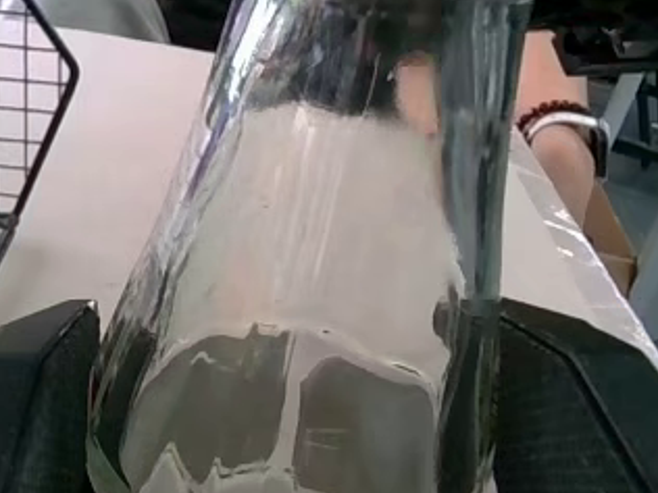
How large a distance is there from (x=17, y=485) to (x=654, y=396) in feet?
0.177

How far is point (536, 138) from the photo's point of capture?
630 mm

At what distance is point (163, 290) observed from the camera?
8.2 cm

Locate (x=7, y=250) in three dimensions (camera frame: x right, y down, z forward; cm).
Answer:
(-12.5, 0.1, 30.7)

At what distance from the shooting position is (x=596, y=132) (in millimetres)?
673

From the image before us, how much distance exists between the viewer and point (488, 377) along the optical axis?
0.285 feet

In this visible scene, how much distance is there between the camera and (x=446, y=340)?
0.267ft

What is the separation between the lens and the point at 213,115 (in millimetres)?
84

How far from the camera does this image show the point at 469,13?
0.075 metres

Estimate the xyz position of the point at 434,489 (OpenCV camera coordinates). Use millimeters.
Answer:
(10, 24, 83)

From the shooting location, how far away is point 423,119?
0.078 meters

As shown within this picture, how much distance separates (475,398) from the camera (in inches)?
3.35

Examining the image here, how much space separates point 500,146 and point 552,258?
0.335m

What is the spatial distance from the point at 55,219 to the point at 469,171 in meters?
0.283

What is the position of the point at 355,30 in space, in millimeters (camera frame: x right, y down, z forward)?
(2, -19, 76)
